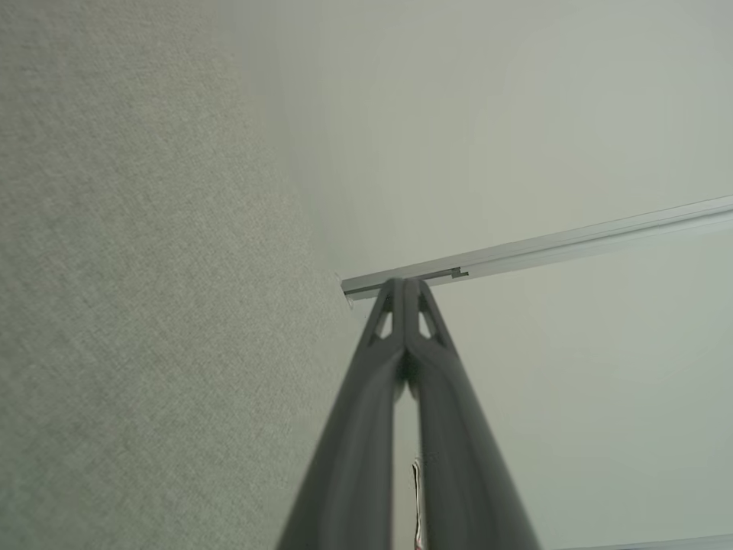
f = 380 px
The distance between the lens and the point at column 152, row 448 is 18.2 cm.
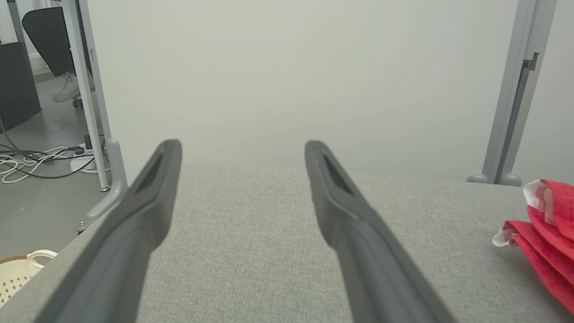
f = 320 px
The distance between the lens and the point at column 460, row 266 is 31.2 cm.
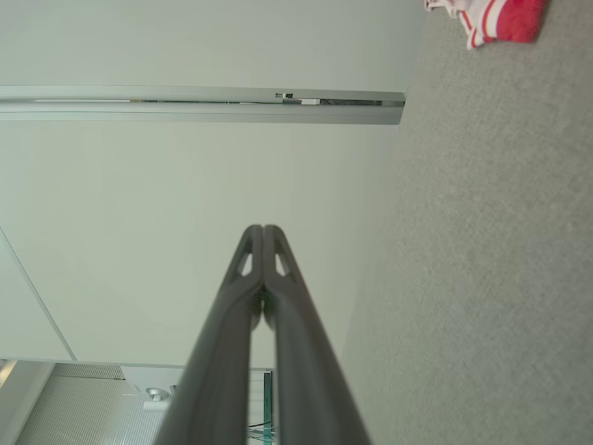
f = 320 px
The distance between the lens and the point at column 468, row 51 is 23.1 cm.
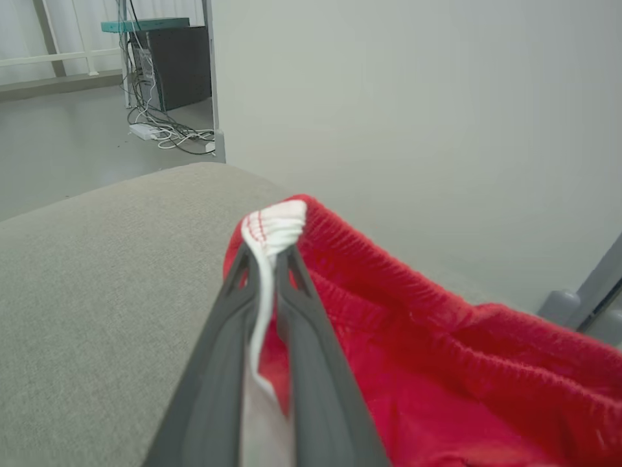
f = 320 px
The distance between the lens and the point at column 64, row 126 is 164.2 cm.
